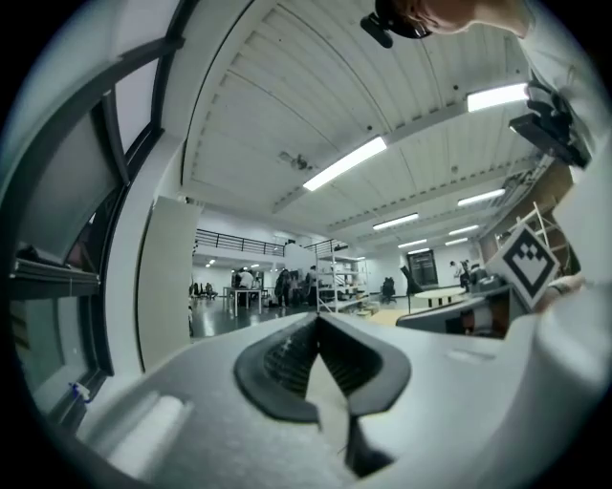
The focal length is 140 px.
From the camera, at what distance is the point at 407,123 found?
1.256 m

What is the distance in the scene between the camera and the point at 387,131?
1440mm

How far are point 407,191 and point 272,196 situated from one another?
2.883 meters

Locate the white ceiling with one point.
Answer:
[268,87]

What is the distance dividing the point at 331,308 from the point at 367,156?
3197 mm

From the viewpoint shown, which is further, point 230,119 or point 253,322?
point 253,322

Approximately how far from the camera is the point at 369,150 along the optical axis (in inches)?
54.35

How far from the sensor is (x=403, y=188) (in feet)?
8.513

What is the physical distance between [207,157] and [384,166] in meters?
2.772

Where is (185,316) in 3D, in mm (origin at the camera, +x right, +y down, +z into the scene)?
(-924, 560, 793)

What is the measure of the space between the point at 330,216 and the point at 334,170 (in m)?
2.052

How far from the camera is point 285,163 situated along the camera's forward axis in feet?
6.632

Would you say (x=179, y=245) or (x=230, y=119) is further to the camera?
(x=230, y=119)

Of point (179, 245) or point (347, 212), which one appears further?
point (347, 212)

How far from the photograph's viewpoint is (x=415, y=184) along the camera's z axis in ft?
7.994

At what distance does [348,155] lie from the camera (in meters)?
1.480

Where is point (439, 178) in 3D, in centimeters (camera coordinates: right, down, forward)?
(254.8, -125.6, 215.5)

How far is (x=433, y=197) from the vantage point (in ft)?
8.222
